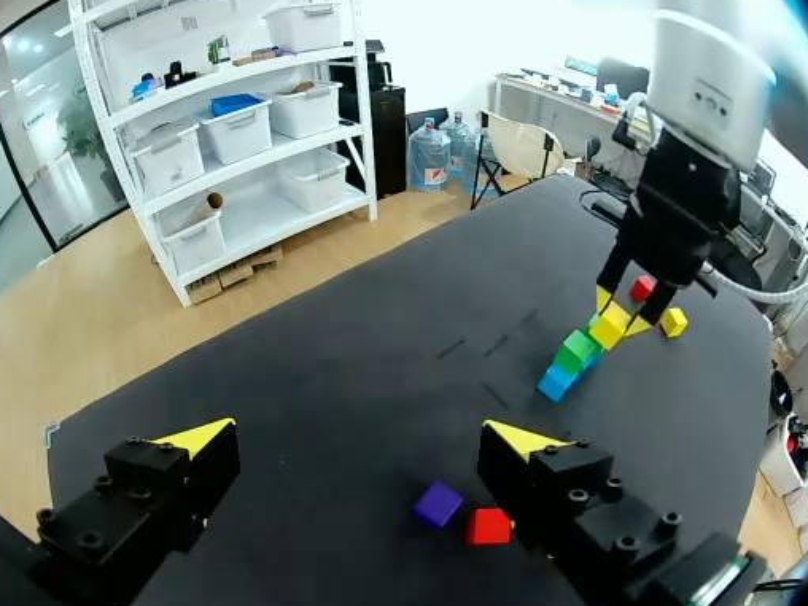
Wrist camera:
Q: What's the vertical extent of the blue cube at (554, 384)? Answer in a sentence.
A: The blue cube at (554, 384) rises 31 millimetres from the tabletop.
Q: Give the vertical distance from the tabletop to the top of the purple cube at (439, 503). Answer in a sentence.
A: The top of the purple cube at (439, 503) is 30 millimetres above the tabletop.
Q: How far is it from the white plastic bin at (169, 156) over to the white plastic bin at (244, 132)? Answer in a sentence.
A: The distance from the white plastic bin at (169, 156) to the white plastic bin at (244, 132) is 322 millimetres.
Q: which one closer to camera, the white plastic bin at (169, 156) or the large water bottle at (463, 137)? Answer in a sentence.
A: In this photo, of the white plastic bin at (169, 156) and the large water bottle at (463, 137), the one closer to the camera is the white plastic bin.
